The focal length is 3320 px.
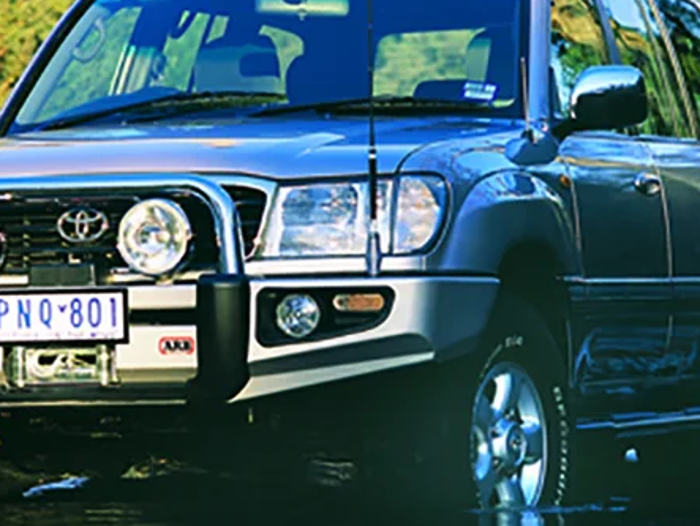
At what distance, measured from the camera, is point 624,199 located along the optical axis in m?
11.8

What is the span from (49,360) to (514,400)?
159cm

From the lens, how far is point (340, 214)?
396 inches

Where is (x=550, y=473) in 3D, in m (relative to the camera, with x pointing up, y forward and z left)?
(-0.69, 10.98, -0.66)

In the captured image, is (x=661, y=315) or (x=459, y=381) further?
(x=661, y=315)

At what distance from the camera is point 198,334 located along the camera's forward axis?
9.93 metres

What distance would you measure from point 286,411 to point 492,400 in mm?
795

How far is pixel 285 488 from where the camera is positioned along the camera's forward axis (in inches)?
478

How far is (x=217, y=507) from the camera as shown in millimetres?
11540

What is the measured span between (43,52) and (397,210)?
94.2 inches

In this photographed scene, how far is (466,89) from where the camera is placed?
11.2m

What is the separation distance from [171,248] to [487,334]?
1036 millimetres

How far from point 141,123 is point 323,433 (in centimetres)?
154

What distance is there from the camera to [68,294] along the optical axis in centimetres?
1008

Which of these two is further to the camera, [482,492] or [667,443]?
[667,443]

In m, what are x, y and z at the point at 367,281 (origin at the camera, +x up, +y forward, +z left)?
(-0.06, 9.94, -0.05)

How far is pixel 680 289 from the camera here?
12.3 metres

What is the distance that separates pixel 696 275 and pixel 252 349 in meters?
3.01

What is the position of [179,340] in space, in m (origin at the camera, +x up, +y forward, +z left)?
(-0.23, 9.98, 0.51)

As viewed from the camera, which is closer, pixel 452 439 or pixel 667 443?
pixel 452 439

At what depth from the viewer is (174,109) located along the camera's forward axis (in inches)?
447
